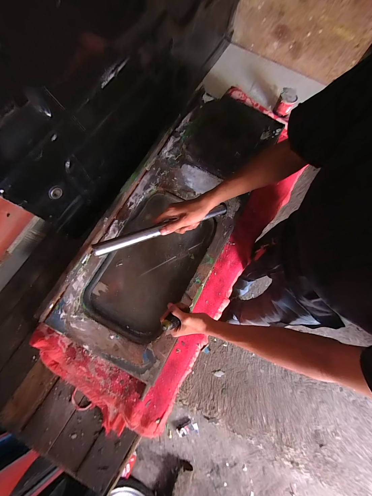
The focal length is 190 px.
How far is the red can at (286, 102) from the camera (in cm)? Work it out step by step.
Edge pixels: (292, 88), (279, 117)
Physical span ≈ 13.4 cm
Apparent span = √((292 − 279)² + (117 − 88)²) = 32 px
Depth = focal length × physical span ÷ apparent span = 190 × 13.4 ÷ 32 = 79.6 cm
